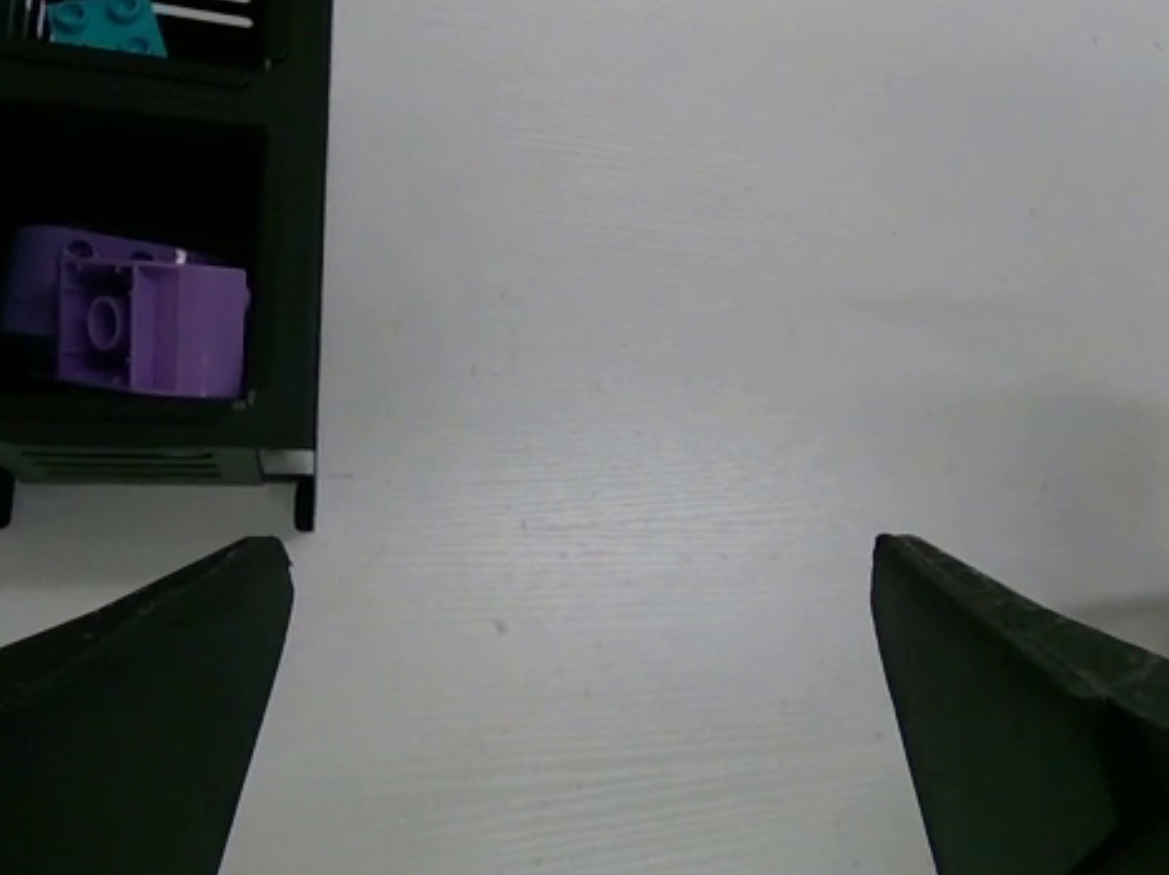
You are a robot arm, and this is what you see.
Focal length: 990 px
(1) To get to the purple lego @ x=144, y=329, does the small teal plastic brick @ x=116, y=23 need to travel up or down in the frame?
A. down B. up
Solution: A
(2) Is the purple lego @ x=144, y=329 wider than 6 centimetres across?
A. Yes B. No
Solution: B
